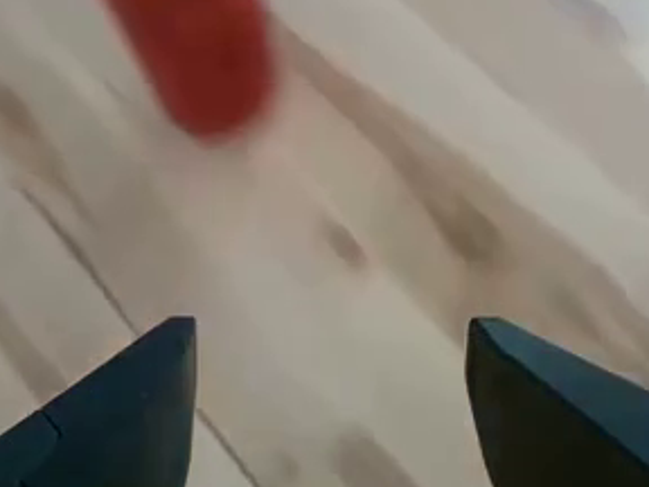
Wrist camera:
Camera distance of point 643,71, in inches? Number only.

11.9

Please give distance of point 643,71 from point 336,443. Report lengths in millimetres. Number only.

192

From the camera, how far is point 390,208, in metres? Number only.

0.289

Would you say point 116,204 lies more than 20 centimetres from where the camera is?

yep

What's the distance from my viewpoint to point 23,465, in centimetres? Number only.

6.1

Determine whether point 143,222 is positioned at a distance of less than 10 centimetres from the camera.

nope

